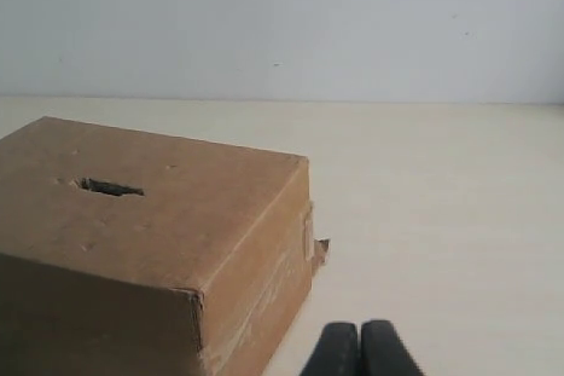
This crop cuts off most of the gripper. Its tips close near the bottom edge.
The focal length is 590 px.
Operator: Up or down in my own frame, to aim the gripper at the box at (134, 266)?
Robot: down
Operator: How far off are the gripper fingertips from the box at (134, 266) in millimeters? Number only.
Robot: 174
